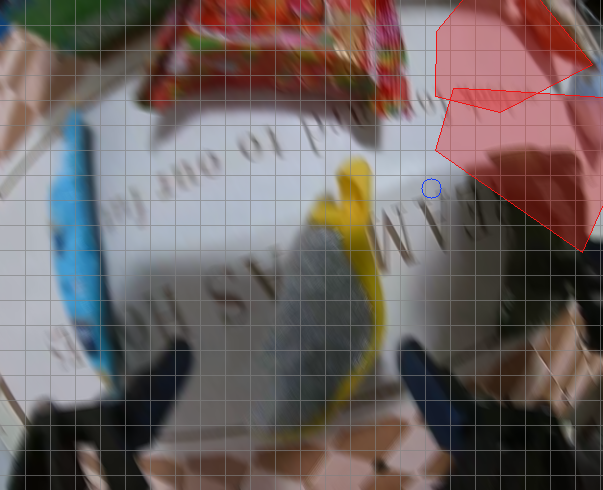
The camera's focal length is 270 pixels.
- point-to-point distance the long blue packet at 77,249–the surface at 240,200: 86 mm
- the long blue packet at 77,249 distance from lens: 97 mm
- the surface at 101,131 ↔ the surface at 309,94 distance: 94 mm
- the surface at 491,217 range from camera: 107 mm
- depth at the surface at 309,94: 98 mm
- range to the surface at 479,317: 112 mm
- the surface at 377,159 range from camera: 101 mm
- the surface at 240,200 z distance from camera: 100 mm
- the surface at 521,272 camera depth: 112 mm
